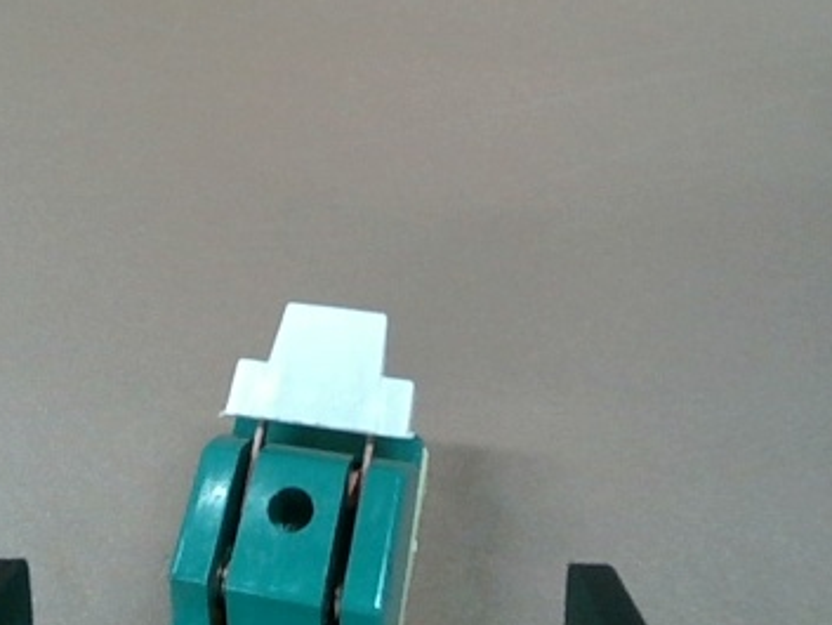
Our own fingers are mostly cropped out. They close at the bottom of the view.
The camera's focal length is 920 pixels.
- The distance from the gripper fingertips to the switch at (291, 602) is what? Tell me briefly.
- My estimate: 3mm.
